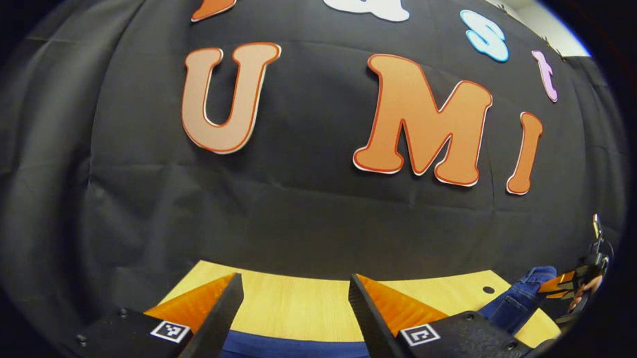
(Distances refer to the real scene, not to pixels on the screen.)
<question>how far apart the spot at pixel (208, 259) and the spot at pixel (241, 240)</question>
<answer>I'd say 153mm.</answer>
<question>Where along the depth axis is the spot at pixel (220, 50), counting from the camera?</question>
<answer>About 427mm.</answer>
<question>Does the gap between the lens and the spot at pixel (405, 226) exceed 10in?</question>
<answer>yes</answer>
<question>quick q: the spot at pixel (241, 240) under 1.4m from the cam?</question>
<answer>yes</answer>
